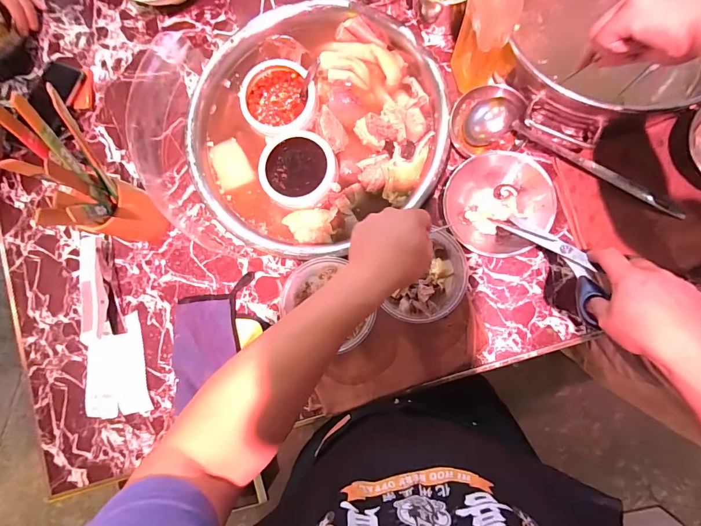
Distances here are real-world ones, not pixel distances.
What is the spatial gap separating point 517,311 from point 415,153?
296 millimetres

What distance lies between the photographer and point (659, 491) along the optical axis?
1.259 m

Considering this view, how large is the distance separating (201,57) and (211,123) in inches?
4.73

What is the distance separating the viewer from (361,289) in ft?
1.223

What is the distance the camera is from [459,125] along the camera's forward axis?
1.916ft

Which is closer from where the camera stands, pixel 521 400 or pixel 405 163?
pixel 405 163

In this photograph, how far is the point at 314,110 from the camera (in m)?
0.639

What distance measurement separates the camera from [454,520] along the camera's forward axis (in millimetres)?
270

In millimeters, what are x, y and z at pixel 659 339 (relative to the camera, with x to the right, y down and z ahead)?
(282, 69, 339)

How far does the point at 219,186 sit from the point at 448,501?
0.574m

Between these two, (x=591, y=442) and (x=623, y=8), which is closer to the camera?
(x=623, y=8)

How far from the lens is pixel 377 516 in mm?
278

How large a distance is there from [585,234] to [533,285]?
10.7 centimetres

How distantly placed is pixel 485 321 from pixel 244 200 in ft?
1.455

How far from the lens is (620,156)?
1.936ft

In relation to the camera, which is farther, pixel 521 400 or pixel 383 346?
pixel 521 400

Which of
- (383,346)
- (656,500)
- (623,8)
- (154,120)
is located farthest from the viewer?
(656,500)

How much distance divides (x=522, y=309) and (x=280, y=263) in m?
0.382

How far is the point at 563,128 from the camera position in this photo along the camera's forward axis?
0.583 m

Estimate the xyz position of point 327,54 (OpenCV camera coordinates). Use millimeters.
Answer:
(-41, -361, 641)

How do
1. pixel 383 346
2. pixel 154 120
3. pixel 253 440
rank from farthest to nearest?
1. pixel 154 120
2. pixel 383 346
3. pixel 253 440

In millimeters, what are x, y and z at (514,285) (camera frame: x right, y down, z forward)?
(248, 35, 562)

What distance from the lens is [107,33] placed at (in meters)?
0.693
